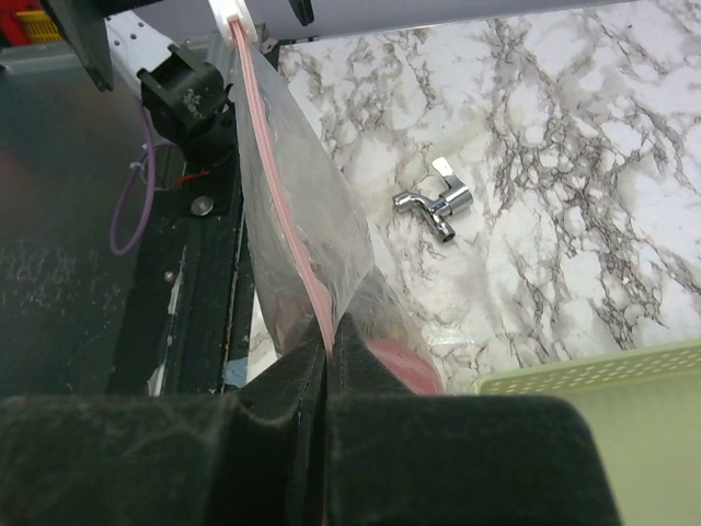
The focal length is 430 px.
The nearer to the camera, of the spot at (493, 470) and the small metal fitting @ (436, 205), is the spot at (493, 470).
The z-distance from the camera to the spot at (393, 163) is 21.8 inches.
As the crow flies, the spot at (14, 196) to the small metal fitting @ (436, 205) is 23.5 inches.
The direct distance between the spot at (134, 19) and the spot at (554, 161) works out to 19.9 inches.
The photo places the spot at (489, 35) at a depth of 25.5 inches.
